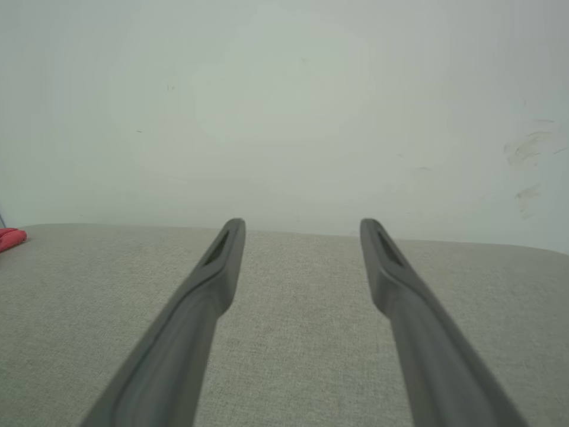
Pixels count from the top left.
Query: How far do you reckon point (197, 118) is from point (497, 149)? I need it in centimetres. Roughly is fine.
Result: I'd say 63 cm.
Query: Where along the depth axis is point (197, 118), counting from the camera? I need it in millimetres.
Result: Looks like 656 mm.
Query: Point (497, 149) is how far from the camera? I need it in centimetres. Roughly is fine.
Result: Roughly 54 cm from the viewpoint.
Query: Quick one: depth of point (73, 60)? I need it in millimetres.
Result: 671 mm, roughly.
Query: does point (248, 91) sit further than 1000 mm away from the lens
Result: no
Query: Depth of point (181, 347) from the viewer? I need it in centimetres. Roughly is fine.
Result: Point (181, 347) sits about 7 cm away.
